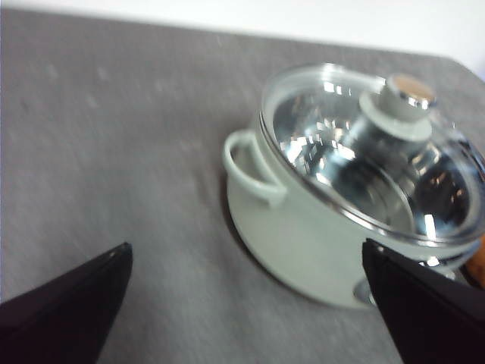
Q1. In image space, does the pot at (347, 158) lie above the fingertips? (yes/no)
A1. Yes.

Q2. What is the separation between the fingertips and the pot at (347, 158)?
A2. About 321 mm.

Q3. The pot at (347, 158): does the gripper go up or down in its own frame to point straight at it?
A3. Down.

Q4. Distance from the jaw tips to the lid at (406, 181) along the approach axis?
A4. About 268 mm.

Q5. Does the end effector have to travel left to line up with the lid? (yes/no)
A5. No.

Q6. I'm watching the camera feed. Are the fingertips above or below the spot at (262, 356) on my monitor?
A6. Above.

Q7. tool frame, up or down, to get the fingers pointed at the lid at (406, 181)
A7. Down.

